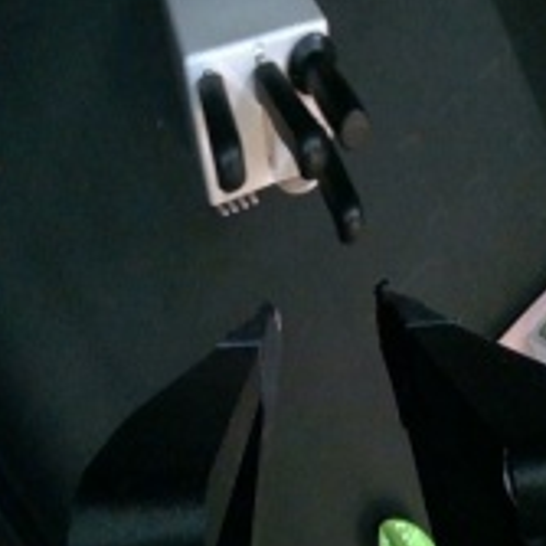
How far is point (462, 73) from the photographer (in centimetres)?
37.6

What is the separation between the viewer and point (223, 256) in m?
0.366

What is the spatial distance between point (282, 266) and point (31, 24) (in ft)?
0.660

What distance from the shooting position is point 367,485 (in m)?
0.404

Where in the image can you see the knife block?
[243, 21]

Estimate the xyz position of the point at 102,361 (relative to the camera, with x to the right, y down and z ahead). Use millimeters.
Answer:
(-114, 44, 362)

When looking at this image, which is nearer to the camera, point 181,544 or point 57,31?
point 181,544

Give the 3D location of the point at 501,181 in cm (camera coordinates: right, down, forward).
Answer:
(18.3, -5.5, 39.1)

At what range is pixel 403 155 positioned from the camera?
37.6 cm

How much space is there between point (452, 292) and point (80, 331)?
27.4cm

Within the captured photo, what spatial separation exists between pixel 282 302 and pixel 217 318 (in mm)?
47

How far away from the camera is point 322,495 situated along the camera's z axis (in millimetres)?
399

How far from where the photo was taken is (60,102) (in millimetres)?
340

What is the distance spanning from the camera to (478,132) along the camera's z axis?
38.3 centimetres

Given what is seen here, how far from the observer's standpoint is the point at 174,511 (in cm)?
7.3

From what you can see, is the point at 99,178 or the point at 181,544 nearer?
the point at 181,544

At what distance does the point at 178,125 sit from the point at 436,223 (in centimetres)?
19.9

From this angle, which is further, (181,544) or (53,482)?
(53,482)
